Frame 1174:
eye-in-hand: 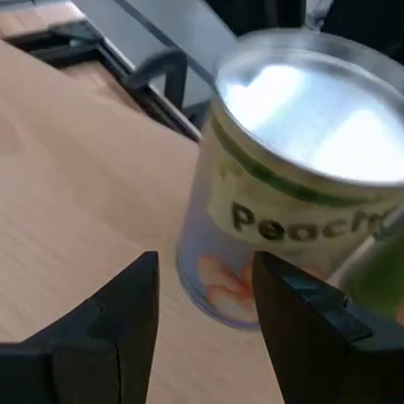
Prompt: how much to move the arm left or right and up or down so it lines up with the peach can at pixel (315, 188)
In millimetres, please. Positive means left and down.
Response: -24, -26

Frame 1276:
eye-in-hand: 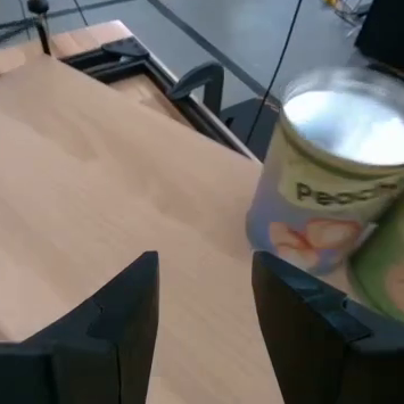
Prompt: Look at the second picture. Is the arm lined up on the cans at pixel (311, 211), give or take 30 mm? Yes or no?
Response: no

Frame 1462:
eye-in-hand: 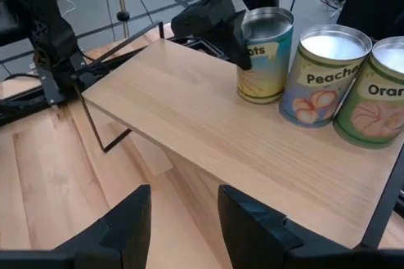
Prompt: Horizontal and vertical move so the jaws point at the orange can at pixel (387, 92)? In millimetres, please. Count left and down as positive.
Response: -200, -18

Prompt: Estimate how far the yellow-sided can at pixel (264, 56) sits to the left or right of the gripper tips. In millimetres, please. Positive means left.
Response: -105

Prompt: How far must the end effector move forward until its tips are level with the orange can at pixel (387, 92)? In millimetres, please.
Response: 155

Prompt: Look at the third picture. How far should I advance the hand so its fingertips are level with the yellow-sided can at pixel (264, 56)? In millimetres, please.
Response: 227

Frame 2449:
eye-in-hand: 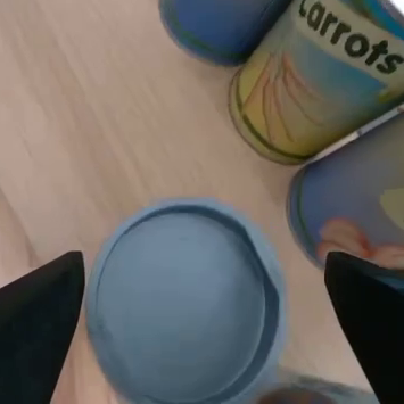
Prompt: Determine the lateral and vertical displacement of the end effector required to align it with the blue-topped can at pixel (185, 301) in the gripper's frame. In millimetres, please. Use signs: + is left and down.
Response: 8, 14

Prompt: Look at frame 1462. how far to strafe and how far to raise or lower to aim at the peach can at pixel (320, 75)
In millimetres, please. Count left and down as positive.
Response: -152, -30

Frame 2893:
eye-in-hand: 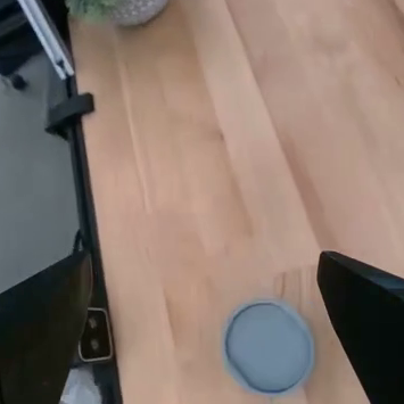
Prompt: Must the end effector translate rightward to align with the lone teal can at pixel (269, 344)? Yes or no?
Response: yes

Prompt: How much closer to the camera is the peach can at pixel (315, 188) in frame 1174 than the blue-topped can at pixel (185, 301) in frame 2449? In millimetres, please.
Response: 23

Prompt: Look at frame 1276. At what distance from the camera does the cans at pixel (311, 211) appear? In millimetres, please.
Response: 171

